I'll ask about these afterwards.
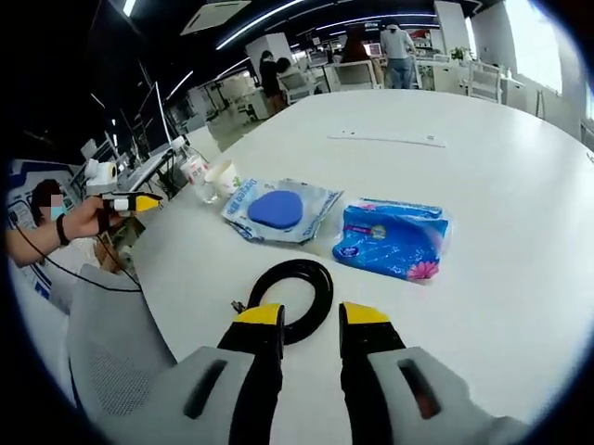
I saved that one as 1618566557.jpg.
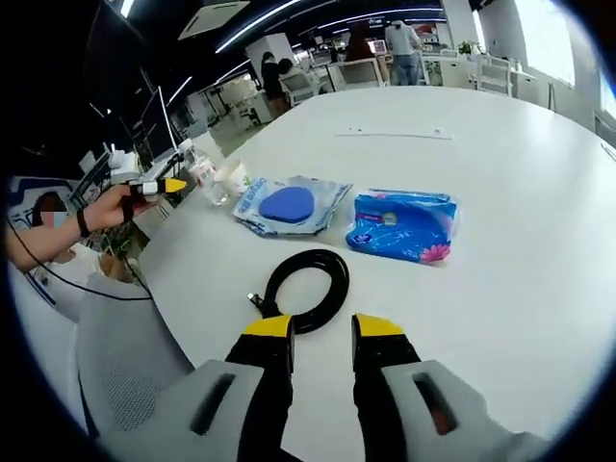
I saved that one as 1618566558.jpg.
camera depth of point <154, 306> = 30.4 cm
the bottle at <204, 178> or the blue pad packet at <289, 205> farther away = the bottle
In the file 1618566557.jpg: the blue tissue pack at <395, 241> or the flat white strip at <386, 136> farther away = the flat white strip
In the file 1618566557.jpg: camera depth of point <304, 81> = 233.8 cm
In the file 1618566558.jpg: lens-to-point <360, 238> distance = 24.1 cm
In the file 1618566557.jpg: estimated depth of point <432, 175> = 27.7 cm
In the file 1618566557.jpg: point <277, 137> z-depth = 60.8 cm
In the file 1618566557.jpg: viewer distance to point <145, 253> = 39.7 cm
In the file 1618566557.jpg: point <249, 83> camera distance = 406.5 cm
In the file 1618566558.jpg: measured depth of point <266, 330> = 8.8 cm
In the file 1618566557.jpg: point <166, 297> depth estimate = 26.9 cm
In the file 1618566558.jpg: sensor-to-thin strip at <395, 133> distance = 41.3 cm
